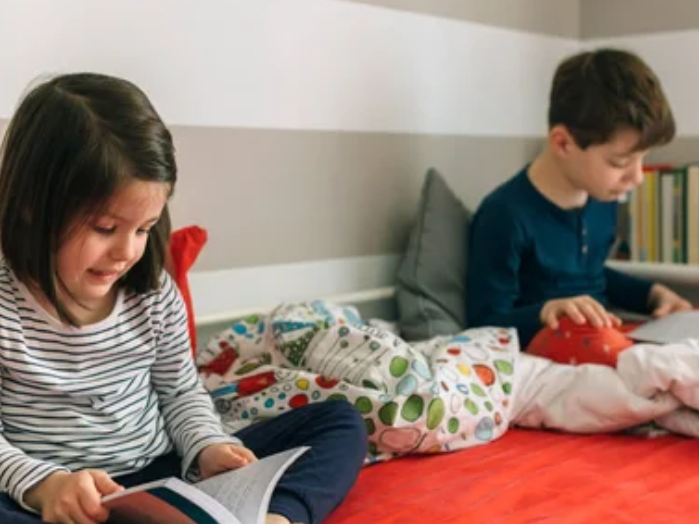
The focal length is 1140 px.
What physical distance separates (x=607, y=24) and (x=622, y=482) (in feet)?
4.99

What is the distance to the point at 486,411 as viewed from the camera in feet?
5.85

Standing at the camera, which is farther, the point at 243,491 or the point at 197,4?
the point at 197,4

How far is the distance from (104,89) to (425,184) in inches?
42.6

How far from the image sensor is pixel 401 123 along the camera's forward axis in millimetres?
2340

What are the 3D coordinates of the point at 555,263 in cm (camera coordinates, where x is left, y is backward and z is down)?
(-40, -221, 0)

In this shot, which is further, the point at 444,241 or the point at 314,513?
the point at 444,241

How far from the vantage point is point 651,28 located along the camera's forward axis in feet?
8.79

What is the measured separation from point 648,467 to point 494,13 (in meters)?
1.28

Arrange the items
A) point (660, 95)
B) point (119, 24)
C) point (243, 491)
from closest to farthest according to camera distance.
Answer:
point (243, 491), point (119, 24), point (660, 95)

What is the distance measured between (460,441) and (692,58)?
1297mm

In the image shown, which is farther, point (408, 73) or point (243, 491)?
point (408, 73)

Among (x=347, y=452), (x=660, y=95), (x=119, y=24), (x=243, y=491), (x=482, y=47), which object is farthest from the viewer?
(x=482, y=47)

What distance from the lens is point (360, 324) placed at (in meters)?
1.86

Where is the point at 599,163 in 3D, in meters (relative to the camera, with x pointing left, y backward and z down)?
(-0.47, -2.14, -0.18)

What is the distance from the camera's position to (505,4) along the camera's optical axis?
260 centimetres

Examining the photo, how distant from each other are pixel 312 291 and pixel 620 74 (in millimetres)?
700

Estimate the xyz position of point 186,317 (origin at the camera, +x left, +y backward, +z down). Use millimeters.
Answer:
(223, -1556, 76)

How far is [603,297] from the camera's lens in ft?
7.69

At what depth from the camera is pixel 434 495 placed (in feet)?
4.92

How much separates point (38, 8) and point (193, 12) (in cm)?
31

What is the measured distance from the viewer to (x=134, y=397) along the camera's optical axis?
147 centimetres

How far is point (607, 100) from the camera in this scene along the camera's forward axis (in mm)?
2110
